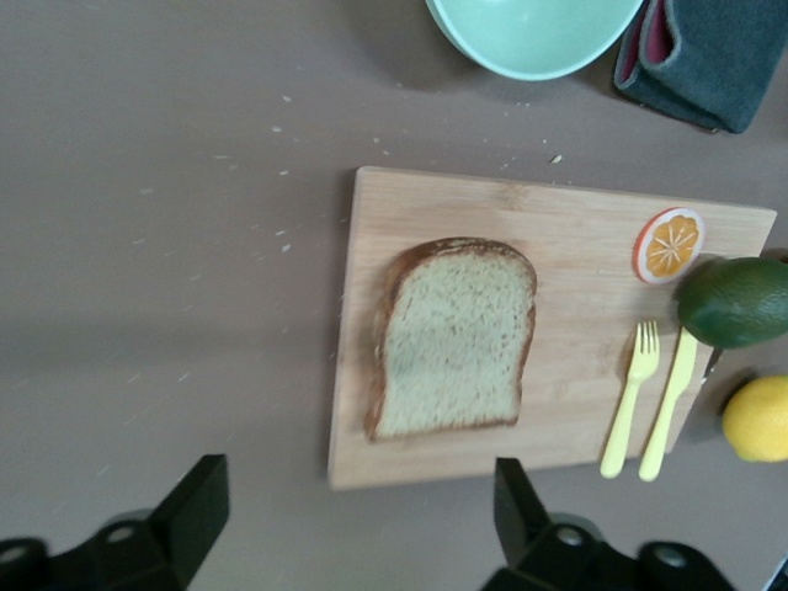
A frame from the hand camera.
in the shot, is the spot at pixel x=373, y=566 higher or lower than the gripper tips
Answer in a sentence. In the shot, the spot at pixel x=373, y=566 appears lower than the gripper tips.
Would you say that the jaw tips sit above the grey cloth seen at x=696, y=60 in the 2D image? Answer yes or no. No.
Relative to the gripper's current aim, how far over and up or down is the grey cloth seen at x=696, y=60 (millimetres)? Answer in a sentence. The lateral and vertical move bringing the gripper in line with the grey cloth seen at x=696, y=60 is 184 millimeters to the right and 182 millimeters up.
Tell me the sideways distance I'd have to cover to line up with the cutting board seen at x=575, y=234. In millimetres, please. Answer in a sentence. To be in line with the cutting board seen at x=575, y=234, the fingertips should slide 134 millimeters to the right.
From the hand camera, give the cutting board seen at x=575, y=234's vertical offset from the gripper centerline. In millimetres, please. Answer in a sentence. To line the gripper up with the cutting board seen at x=575, y=234 in its own frame, it must move 83 millimeters up.
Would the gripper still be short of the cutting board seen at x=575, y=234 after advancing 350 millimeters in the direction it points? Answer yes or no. No
